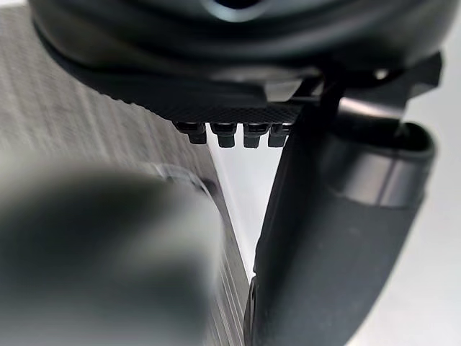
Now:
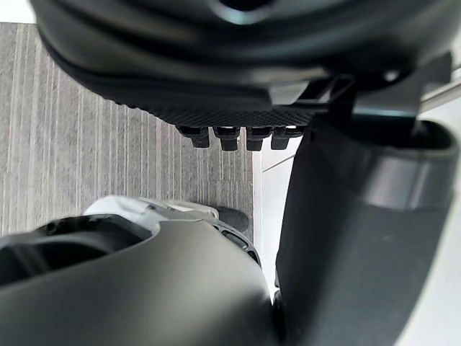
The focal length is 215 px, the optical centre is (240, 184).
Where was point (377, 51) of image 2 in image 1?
on the gripper
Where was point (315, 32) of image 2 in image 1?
on the gripper
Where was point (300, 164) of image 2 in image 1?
on the gripper
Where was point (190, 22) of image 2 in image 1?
on the gripper
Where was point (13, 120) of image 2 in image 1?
out of view
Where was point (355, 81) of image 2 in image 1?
on the gripper
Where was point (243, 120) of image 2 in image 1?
on the gripper
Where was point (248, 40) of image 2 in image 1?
on the gripper
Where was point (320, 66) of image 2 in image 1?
on the gripper
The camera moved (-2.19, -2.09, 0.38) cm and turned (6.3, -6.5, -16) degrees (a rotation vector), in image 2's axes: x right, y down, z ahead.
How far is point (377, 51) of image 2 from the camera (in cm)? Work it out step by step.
In image 1: it moves with the camera, so can't triangulate
Depth ≈ 4.2 cm
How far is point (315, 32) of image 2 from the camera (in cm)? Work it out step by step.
In image 1: it moves with the camera, so can't triangulate
Depth ≈ 4.0 cm
